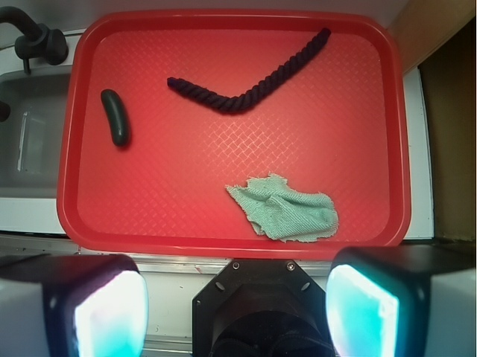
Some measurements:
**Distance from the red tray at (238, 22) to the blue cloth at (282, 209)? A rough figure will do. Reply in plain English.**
distance from the blue cloth to the red tray is roughly 23 cm

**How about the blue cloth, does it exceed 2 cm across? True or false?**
True

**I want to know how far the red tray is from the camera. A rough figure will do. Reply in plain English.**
Seen from the camera, the red tray lies at a depth of 29 cm.

